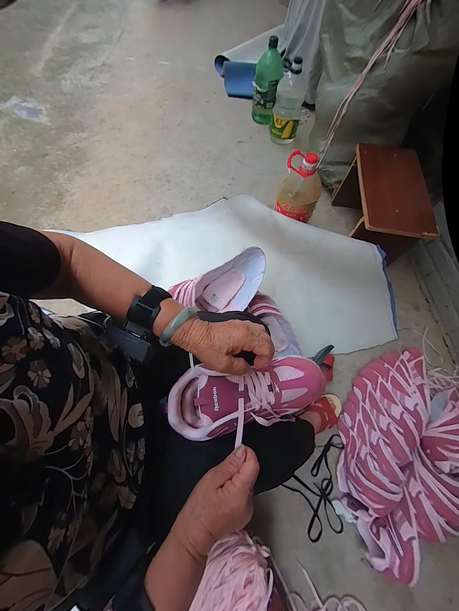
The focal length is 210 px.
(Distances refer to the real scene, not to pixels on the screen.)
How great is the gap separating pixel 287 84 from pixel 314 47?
469 millimetres

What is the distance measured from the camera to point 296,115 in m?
1.168

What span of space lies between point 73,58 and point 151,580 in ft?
9.411

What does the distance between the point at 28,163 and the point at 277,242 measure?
145.6 centimetres

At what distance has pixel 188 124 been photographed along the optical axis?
1.336m

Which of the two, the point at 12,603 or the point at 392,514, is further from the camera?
the point at 392,514

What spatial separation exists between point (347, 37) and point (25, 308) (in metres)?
1.456

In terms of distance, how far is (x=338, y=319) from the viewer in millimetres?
841

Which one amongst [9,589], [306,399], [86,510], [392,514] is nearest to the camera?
[9,589]

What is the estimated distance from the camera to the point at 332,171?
3.369 feet

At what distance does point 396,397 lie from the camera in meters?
0.633

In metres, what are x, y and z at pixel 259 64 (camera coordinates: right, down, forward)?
(0.169, -1.337, 1.176)

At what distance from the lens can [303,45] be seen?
1301 mm

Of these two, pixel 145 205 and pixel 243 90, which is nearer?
pixel 145 205

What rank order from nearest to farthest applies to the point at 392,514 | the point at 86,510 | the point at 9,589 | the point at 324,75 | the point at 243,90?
1. the point at 9,589
2. the point at 86,510
3. the point at 392,514
4. the point at 324,75
5. the point at 243,90

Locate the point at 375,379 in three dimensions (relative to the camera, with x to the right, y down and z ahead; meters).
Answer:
(0.480, 0.244, 0.697)

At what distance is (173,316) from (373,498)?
690 mm

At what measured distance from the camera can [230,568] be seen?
0.444 m

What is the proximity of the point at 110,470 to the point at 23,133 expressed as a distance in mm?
1931

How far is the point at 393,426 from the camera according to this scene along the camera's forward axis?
23.30 inches

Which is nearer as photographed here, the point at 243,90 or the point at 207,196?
the point at 207,196

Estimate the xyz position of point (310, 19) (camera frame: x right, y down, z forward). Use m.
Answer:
(0.471, -1.660, 1.228)

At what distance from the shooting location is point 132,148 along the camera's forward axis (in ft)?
4.093
